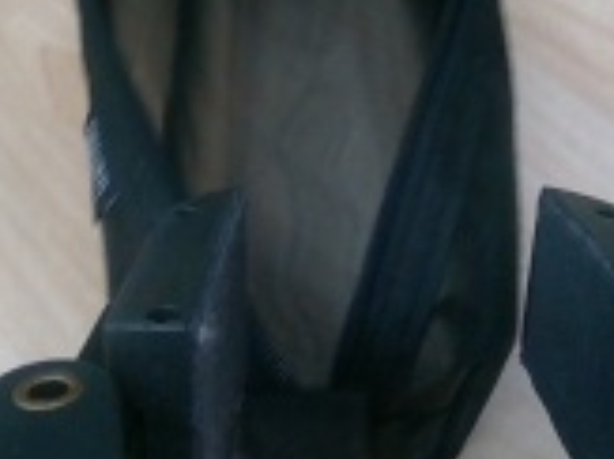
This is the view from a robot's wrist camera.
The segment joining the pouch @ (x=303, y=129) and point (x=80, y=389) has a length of 176 millimeters.
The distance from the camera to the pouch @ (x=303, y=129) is 240 millimeters.
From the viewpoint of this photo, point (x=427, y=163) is 146 millimeters away.
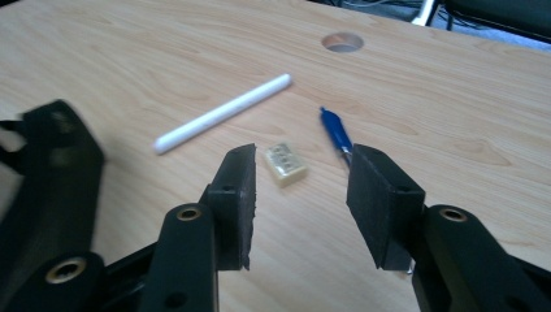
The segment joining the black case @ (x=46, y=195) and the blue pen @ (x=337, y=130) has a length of 192 millimeters.
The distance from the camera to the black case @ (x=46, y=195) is 141 millimeters.
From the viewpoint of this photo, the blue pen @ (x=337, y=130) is 229 millimeters away.
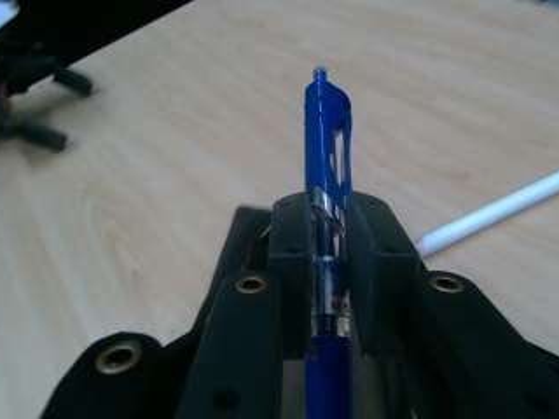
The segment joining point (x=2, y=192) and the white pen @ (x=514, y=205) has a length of 439 millimeters.
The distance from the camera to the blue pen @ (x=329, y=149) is 113 millimeters.
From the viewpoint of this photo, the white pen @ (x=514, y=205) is 240 millimeters away.
